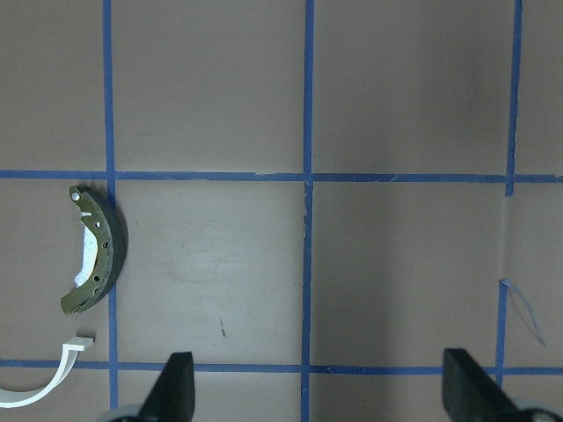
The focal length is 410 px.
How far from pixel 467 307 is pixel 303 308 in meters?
0.20

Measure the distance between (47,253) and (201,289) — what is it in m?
0.19

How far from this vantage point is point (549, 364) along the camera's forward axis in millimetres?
504

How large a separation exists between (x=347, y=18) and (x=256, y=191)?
0.23 meters

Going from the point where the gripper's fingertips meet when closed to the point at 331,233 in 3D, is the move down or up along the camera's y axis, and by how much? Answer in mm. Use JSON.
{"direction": "up", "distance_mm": 32}

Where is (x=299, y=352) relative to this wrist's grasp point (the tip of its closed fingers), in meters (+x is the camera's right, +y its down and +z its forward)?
(0.007, 0.116, 0.347)

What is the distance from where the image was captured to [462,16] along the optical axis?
475 millimetres

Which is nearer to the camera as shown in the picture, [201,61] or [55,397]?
[201,61]

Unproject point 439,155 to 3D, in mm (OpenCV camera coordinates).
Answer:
(186, -69, 487)

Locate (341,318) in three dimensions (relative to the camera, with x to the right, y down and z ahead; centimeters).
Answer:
(7.1, 13.1, 50.3)

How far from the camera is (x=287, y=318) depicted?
0.50 m

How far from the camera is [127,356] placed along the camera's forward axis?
0.51m

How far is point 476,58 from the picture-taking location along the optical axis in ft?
1.57

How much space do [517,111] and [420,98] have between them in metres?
0.12

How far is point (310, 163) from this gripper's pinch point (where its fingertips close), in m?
0.35

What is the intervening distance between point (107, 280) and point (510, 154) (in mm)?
501

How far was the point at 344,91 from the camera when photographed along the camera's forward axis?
0.48 m

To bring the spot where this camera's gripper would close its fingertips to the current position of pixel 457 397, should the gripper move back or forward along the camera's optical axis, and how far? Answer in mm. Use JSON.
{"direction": "back", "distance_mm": 28}

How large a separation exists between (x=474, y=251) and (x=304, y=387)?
26.8 cm

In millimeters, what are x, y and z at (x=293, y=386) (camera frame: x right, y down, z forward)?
(12, 217, 510)

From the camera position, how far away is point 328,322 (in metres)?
0.50

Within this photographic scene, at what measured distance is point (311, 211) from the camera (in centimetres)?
49.4

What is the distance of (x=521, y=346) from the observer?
503 millimetres
